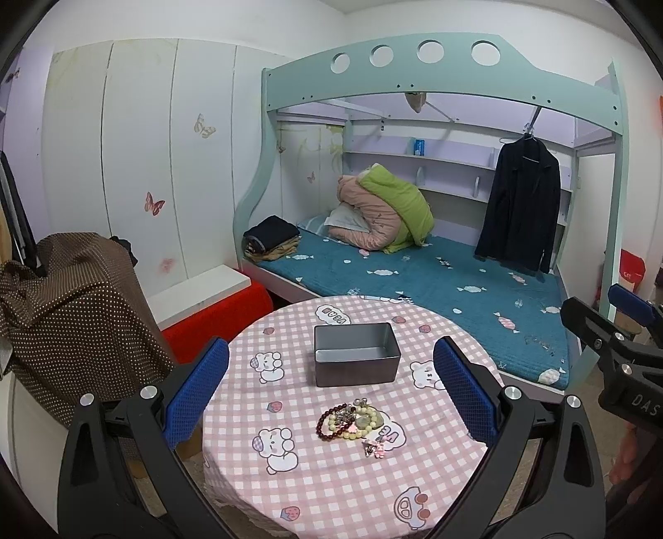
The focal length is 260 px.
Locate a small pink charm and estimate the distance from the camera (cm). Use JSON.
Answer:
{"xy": [375, 448], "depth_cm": 29.8}

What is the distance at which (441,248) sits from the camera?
5.570 feet

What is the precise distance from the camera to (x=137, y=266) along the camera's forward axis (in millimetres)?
1074

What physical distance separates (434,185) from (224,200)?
1.491 meters

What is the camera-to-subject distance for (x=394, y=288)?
123.0cm

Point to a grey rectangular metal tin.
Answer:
(356, 355)

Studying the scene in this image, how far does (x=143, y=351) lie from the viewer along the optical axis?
52.9cm

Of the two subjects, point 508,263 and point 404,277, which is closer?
point 404,277

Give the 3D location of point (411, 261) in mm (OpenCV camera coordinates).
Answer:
(487, -31, 1498)

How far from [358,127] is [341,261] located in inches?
51.69

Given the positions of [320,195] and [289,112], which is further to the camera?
[320,195]

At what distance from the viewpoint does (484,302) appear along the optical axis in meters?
1.086

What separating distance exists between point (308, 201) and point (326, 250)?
0.561 meters

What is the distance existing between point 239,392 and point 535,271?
171.7 centimetres

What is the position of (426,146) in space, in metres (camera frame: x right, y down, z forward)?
(0.724, -0.915, 1.702)

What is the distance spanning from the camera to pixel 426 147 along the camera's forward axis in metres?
1.700

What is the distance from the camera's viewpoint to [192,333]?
1083mm

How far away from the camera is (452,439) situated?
0.293 m

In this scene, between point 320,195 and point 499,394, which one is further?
point 320,195
